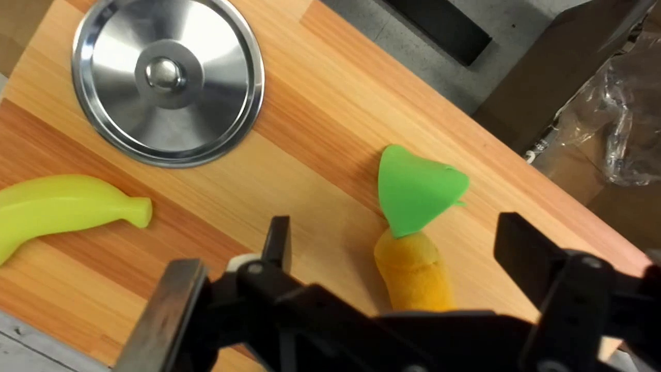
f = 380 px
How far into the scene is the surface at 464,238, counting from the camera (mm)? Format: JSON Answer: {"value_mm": 238}
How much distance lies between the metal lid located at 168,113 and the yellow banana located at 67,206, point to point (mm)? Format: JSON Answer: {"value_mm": 69}
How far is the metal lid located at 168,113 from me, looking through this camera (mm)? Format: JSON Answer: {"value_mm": 207}
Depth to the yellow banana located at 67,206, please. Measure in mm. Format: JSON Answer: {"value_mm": 193}
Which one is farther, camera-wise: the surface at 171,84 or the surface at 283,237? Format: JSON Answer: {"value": "surface at 171,84"}
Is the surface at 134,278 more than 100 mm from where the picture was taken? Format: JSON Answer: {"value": true}
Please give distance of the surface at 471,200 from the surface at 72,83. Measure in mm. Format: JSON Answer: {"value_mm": 235}
